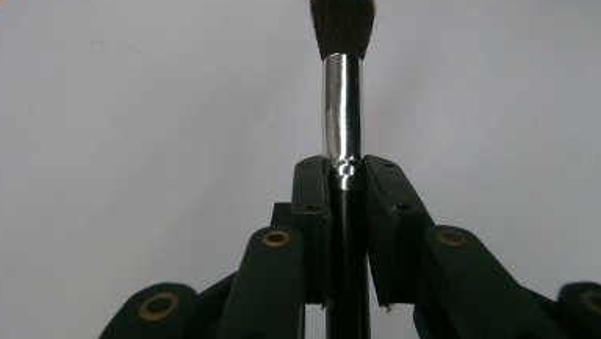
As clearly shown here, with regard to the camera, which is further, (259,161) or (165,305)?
(259,161)

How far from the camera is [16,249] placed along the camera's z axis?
7.53 inches

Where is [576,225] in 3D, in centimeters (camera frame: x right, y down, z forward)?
(13.4, 2.7, 16.0)

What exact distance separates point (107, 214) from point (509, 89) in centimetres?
23.5

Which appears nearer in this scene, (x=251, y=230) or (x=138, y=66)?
(x=251, y=230)

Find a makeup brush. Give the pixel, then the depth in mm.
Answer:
(343, 72), 92 mm

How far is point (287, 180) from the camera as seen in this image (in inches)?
7.27

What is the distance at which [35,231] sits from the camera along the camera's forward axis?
19.3 cm

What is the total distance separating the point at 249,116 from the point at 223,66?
4.0 centimetres

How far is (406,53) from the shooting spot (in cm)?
20.0

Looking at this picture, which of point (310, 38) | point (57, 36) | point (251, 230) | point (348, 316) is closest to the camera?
point (348, 316)

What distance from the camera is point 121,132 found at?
0.207m

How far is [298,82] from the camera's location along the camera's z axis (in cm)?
20.3

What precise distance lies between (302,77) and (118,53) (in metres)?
0.126

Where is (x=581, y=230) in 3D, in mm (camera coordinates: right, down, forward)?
(135, 29, 159)

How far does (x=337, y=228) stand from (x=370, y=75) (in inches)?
5.35

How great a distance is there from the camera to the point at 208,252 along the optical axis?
0.584ft

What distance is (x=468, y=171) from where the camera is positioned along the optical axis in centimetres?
17.4
